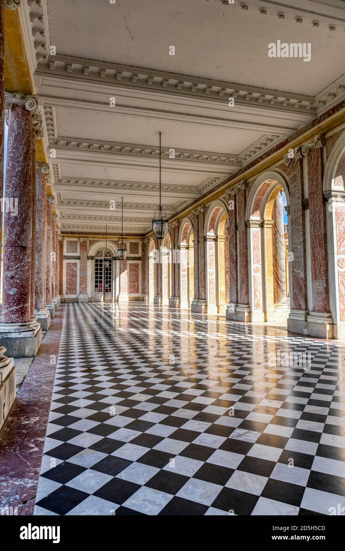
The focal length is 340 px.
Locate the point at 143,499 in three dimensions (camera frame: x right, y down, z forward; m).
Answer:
(-0.19, 1.49, 2.28)

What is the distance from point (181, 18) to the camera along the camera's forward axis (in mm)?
5828

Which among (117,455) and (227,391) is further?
(227,391)

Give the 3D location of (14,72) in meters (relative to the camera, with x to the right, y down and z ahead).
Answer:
(-2.88, -3.70, 6.23)

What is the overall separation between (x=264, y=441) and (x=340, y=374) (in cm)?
292

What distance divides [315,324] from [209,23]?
733cm

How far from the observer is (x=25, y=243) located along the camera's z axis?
262 inches

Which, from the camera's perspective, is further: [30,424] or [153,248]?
[153,248]

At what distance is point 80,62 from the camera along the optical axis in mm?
6945

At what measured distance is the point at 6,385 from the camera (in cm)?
374

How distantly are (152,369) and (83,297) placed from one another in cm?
2265

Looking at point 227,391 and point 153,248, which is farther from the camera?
point 153,248

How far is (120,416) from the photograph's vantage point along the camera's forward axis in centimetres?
379

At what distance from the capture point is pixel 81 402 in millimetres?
4250

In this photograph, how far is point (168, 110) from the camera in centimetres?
880

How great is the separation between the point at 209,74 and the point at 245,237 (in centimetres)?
670

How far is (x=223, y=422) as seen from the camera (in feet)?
11.7

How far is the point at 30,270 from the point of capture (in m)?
6.83

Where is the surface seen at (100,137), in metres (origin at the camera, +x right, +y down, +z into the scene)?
(-2.27, -4.38, 10.86)

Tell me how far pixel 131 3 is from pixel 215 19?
4.78ft
